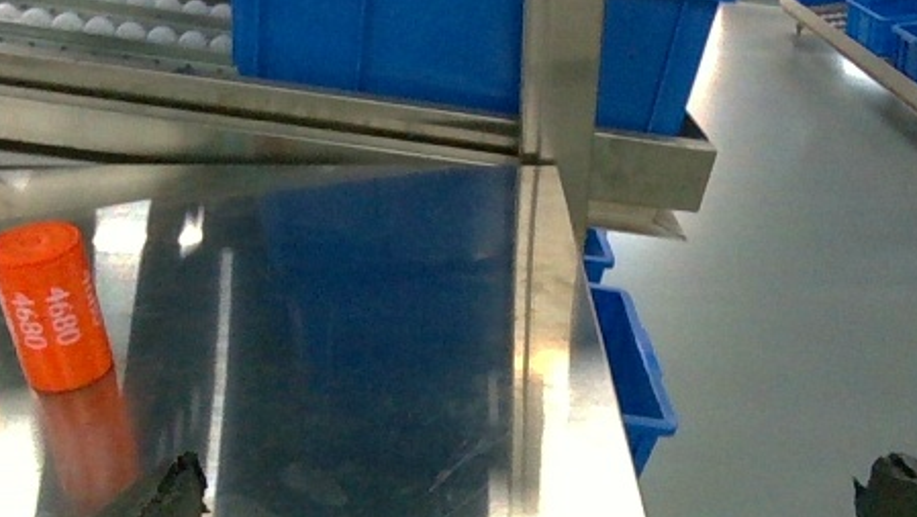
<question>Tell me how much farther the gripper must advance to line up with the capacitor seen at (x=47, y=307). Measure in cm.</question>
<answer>28.0 cm</answer>
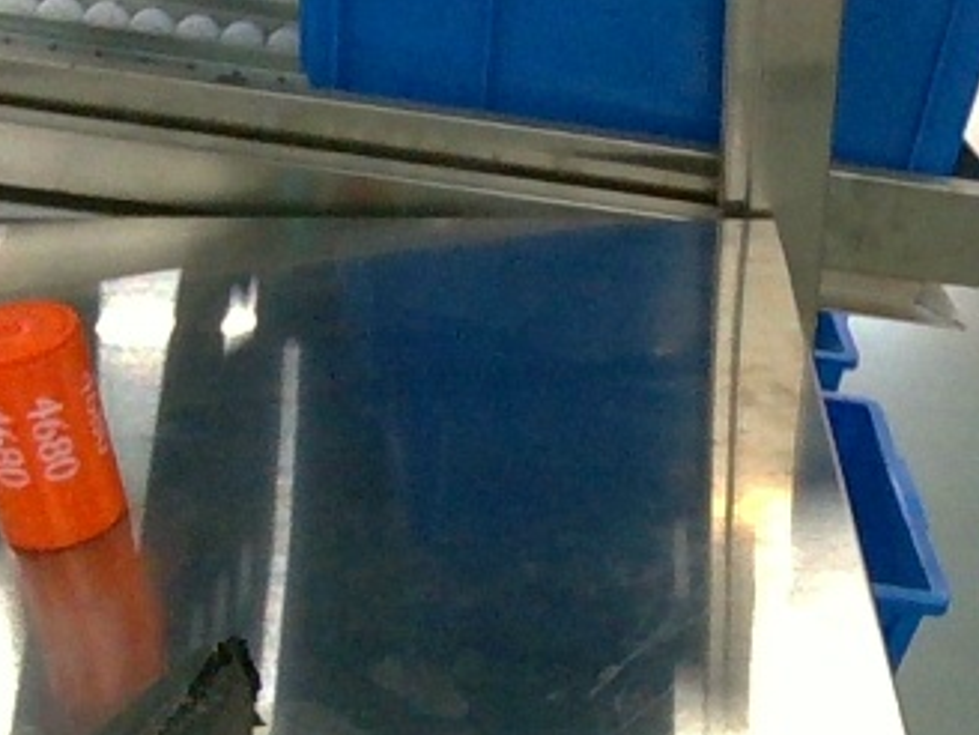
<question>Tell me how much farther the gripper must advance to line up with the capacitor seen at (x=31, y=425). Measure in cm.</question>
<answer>27.9 cm</answer>
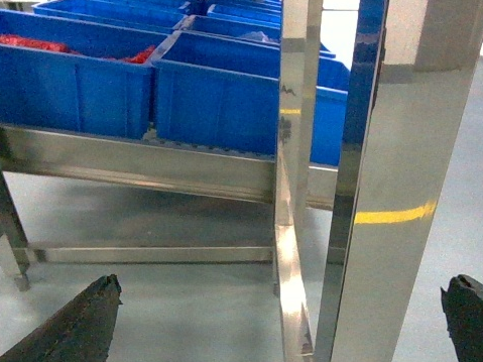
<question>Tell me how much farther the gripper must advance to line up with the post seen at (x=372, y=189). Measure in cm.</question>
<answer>8.5 cm</answer>
